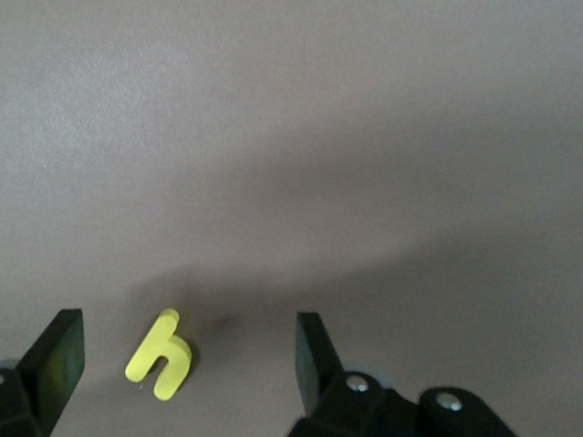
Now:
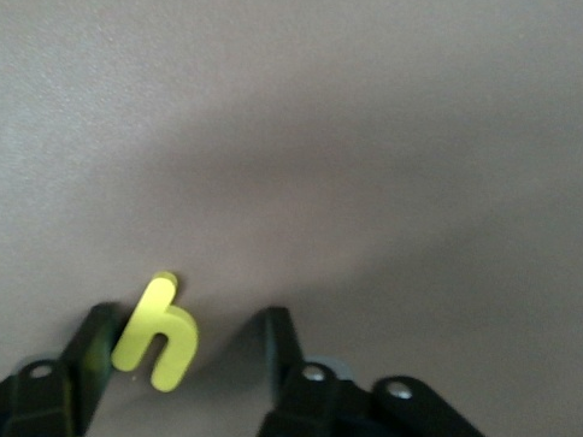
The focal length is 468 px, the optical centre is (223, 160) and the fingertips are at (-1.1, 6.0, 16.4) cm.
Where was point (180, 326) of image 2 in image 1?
[178, 351]
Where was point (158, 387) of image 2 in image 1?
[159, 396]
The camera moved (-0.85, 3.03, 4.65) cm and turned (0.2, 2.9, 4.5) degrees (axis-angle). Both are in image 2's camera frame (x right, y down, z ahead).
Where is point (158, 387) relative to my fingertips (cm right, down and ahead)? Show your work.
Same point in image 1: (159, 396)
Lens distortion: small, but there's too little parallax to triangulate reliably
Depth ~ 14.7 cm
Right of the camera = (x - centre x) * depth / focal length = (158 - 223) * 14.7 / 468 = -2.0 cm
Down from the camera = (y - centre y) * depth / focal length = (387 - 160) * 14.7 / 468 = 7.1 cm
Offset = (right, down, depth) - fingertips = (-2.0, 7.1, 14.7) - (-1.1, 6.0, 16.4) = (-0.9, 1.1, -1.7) cm
If I closed now, would that point be between the fingertips? yes
